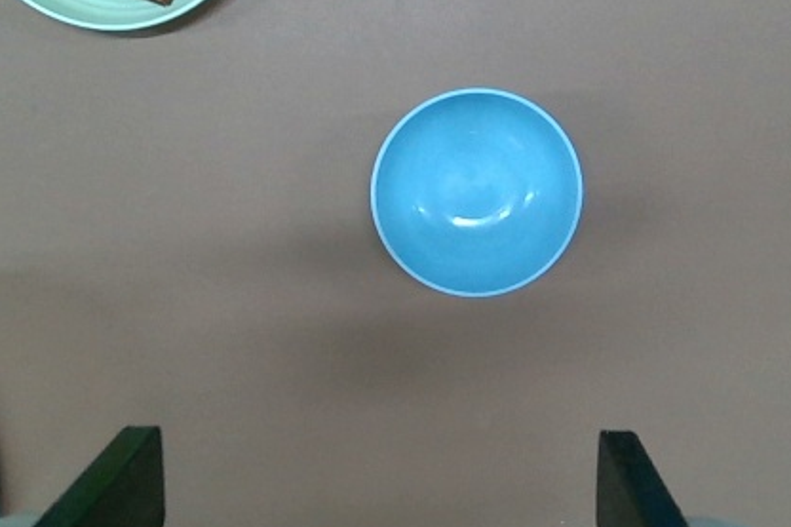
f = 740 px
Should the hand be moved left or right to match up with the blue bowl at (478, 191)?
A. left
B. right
B. right

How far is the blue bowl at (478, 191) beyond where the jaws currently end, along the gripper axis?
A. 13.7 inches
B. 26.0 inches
A. 13.7 inches

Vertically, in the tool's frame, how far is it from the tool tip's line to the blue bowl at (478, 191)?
0.6 inches up

